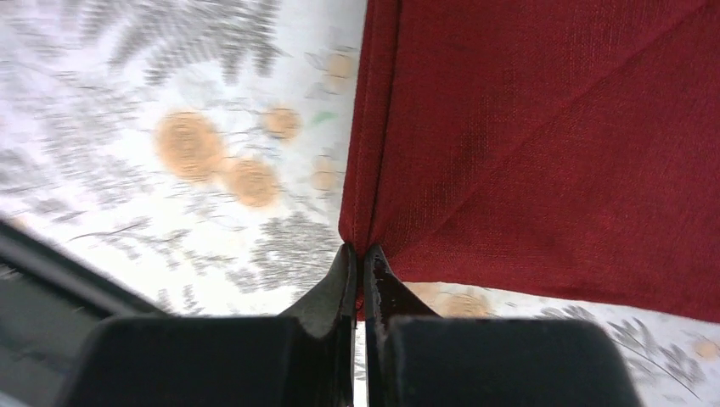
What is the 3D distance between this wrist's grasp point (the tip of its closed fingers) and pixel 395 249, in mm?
32

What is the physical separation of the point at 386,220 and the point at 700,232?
0.542ft

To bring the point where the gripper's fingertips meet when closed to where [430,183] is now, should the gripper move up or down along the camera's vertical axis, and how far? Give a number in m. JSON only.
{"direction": "up", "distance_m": 0.029}

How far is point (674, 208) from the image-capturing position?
184 millimetres

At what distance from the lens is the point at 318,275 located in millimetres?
226

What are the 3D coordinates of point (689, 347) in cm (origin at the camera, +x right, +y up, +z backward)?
(18.9, -8.1, -21.1)

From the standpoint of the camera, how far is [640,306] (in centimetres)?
20.4

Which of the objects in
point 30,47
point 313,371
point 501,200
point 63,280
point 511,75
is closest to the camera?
point 313,371

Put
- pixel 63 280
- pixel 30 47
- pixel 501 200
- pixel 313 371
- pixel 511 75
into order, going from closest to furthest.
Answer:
1. pixel 313 371
2. pixel 511 75
3. pixel 501 200
4. pixel 30 47
5. pixel 63 280

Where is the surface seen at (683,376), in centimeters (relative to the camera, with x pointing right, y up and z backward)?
(19.1, -10.1, -21.7)

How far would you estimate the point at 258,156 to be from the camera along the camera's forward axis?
0.674ft

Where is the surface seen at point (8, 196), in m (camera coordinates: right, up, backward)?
(-0.229, 0.007, -0.234)

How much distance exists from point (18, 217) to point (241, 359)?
30.0 centimetres

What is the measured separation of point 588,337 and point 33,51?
0.282 meters

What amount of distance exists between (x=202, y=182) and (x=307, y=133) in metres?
0.071

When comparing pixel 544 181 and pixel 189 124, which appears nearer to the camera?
pixel 544 181

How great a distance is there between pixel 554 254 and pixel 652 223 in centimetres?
5.2

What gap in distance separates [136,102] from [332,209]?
12.5cm

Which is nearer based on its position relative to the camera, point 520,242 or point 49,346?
point 520,242

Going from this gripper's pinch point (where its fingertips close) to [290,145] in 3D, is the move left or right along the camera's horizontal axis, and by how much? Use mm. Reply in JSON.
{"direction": "left", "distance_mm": 39}

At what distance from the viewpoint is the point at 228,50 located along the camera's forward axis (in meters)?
0.189

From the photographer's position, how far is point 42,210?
0.771ft

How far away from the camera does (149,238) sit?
23.1 centimetres

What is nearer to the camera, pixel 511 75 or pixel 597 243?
pixel 511 75

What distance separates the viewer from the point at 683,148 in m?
0.173

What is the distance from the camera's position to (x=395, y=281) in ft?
0.334

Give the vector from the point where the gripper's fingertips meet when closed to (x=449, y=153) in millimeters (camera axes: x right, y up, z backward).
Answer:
(40, 43, -18)
